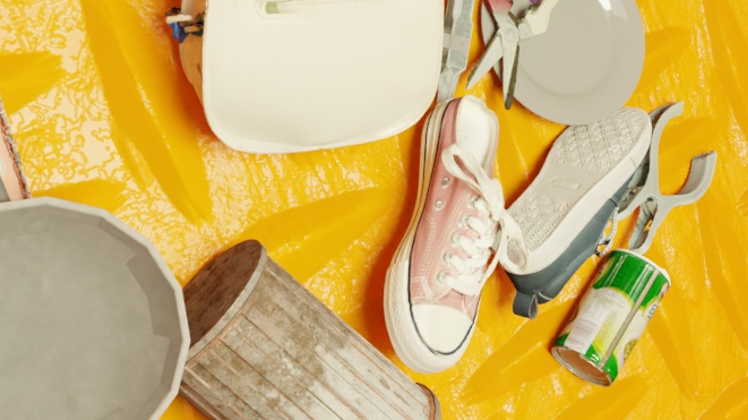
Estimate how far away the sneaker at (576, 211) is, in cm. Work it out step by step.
Edges: (646, 111), (512, 308)
Physical size across the line of sight ≈ 21.9 cm
Apparent size = sqrt((646 - 512)^2 + (308 - 111)^2) = 238 px
Focal length ≈ 1040 px
Depth = focal length * physical size / apparent size = 1040 * 21.9 / 238 = 95.7 cm
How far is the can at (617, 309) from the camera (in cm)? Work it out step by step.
Edges: (645, 257), (576, 375)
Physical size across the line of sight ≈ 13.1 cm
Apparent size = sqrt((645 - 576)^2 + (375 - 257)^2) = 137 px
Depth = focal length * physical size / apparent size = 1040 * 13.1 / 137 = 99.4 cm
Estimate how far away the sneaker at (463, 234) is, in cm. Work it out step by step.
Edges: (486, 105), (419, 373)
Physical size across the line of sight ≈ 22.3 cm
Apparent size = sqrt((486 - 419)^2 + (373 - 105)^2) = 276 px
Depth = focal length * physical size / apparent size = 1040 * 22.3 / 276 = 84.0 cm
